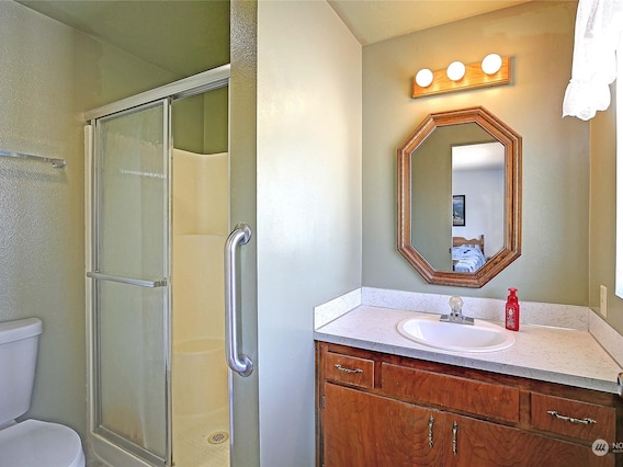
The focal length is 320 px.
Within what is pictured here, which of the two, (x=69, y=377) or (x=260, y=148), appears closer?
(x=260, y=148)

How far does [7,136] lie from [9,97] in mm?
175

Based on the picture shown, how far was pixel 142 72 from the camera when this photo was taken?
2021 millimetres

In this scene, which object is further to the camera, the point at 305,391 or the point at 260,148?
the point at 305,391

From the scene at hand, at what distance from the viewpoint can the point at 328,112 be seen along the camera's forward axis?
1667 millimetres

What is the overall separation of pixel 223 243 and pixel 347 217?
0.95 m

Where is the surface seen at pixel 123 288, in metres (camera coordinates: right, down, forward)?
(-1.05, 0.31, 1.86)

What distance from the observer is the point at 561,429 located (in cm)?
106

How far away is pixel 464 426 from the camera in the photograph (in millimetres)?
1205

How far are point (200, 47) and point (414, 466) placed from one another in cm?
244

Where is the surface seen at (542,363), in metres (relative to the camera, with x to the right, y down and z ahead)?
(0.83, 0.46, 1.13)

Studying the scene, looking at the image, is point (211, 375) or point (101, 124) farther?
point (211, 375)

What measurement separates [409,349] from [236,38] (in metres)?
1.39

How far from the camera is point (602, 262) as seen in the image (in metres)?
1.28

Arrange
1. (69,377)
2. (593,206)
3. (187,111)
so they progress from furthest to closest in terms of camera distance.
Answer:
(187,111), (69,377), (593,206)

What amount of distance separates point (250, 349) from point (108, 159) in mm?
1377

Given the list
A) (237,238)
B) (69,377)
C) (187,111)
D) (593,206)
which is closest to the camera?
(237,238)

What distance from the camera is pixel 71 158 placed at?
1718 mm

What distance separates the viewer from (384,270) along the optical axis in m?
1.96

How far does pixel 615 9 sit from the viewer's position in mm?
823

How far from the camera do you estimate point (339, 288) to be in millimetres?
1778

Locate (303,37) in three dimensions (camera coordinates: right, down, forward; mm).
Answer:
(-34, -870, 1440)

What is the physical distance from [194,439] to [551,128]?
264 centimetres
